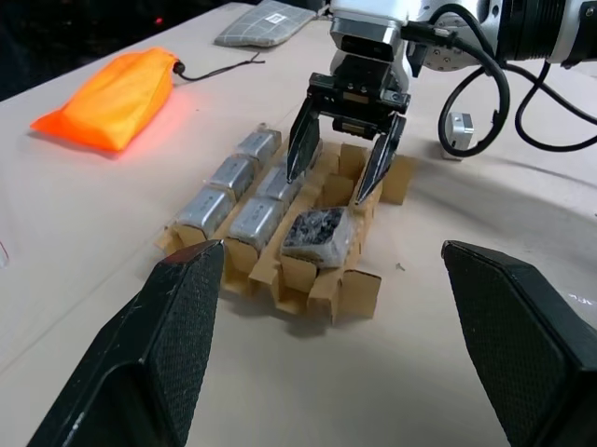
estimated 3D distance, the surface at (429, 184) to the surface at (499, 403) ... 31.6 cm.
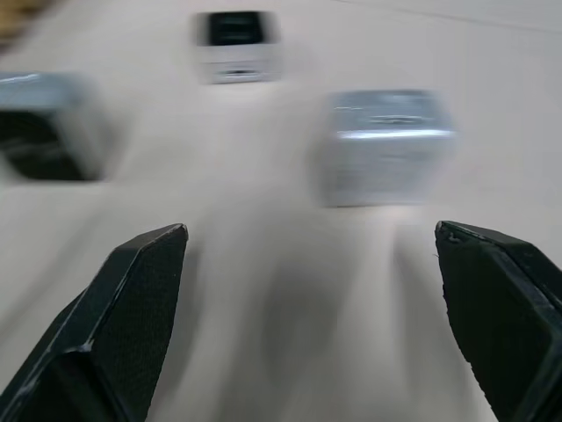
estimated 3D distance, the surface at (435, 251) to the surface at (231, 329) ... 7.5 cm.
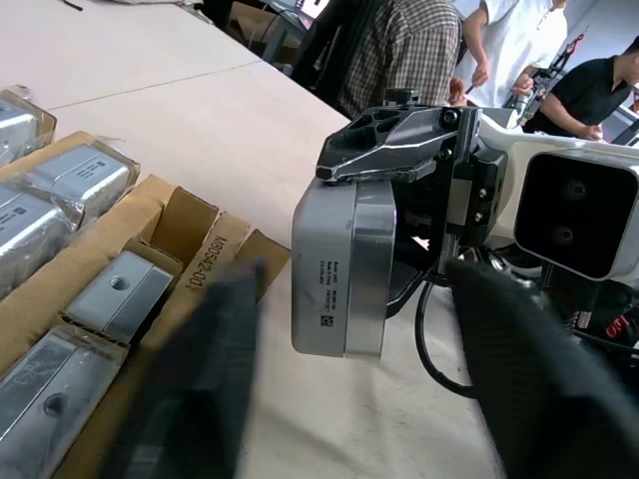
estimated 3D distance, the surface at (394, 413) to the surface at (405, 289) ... 9.7 cm.
